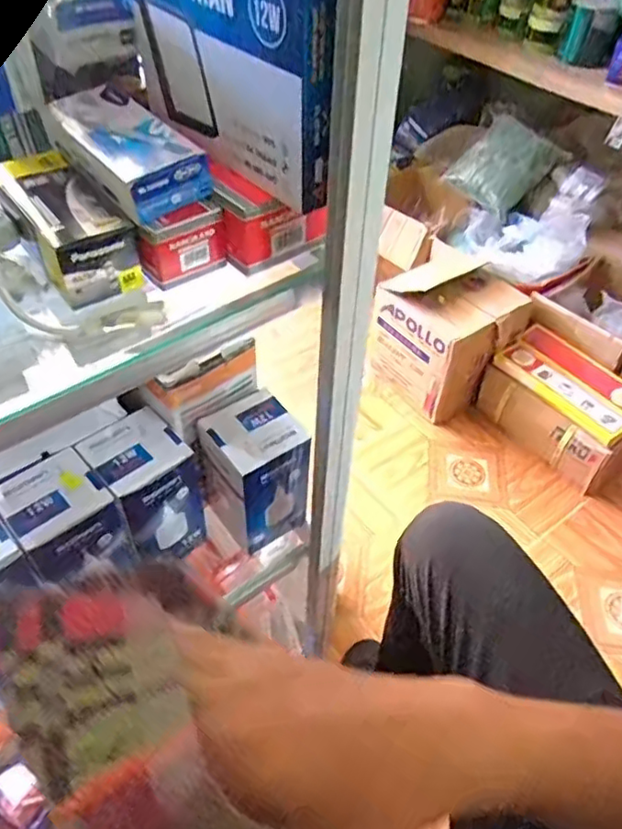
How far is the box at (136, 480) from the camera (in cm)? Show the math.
Edge pixels: (118, 420), (195, 548)
Physical size ≈ 15.5 cm
Size in the image = √((195 − 118)² + (548 − 420)²) = 149 px
Focal length ≈ 630 px
Distance = focal length × physical size / size in the image = 630 × 15.5 / 149 = 65.5 cm
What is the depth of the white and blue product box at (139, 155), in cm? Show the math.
Edge pixels: (72, 94), (187, 205)
Physical size ≈ 10.9 cm
Size in the image = √((187 − 72)² + (205 − 94)²) = 160 px
Distance = focal length × physical size / size in the image = 630 × 10.9 / 160 = 42.9 cm
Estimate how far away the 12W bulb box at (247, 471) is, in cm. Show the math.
Edge pixels: (253, 393), (253, 553)
Physical size ≈ 17.4 cm
Size in the image = 553 − 393 = 160 px
Distance = focal length × physical size / size in the image = 630 × 17.4 / 160 = 68.5 cm
